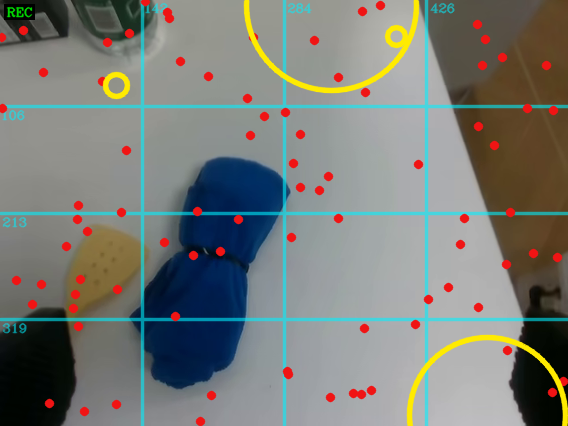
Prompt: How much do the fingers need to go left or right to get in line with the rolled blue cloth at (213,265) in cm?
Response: 5.1cm left.

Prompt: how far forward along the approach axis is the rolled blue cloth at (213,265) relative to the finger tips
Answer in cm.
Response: 22.9cm.

